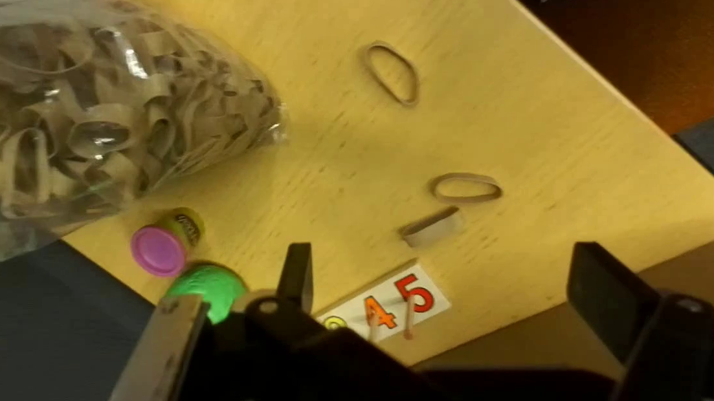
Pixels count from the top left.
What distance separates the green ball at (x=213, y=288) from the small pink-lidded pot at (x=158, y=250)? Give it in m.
0.058 m or so.
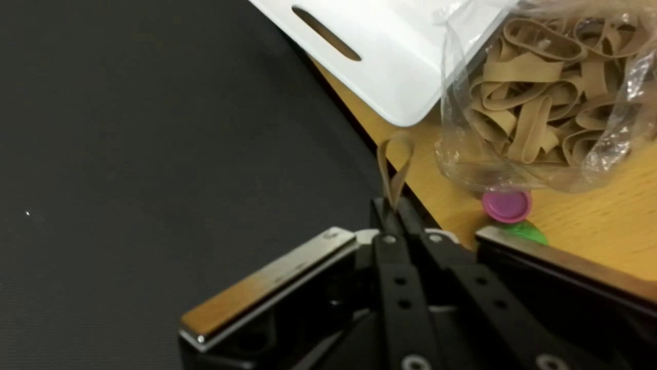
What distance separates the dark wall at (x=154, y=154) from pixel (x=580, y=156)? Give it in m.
0.420 m or so.
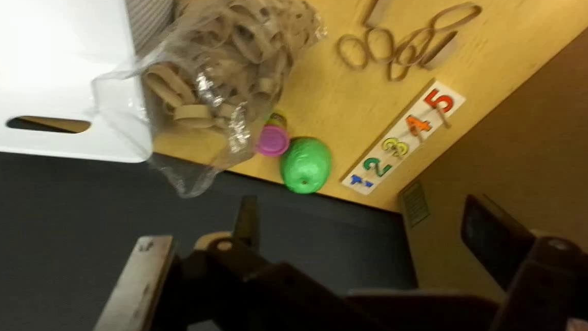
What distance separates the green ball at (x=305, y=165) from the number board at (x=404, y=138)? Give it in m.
0.150 m or so.
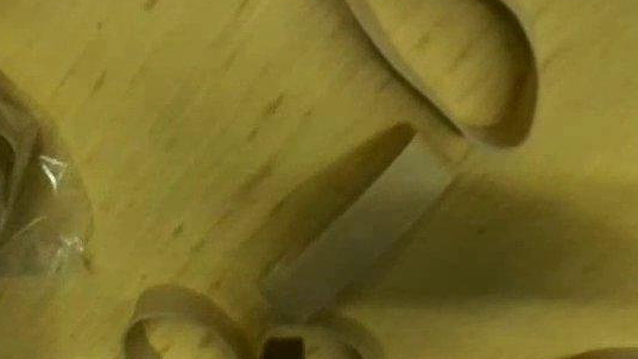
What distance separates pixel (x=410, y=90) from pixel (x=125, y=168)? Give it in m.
0.072 m or so.
